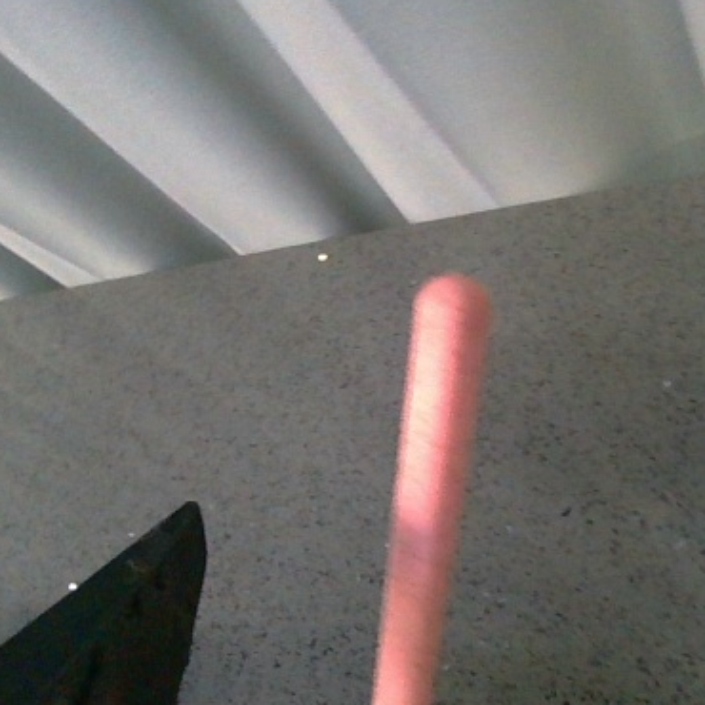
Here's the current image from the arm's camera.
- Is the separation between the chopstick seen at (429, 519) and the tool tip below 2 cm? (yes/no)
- Yes.
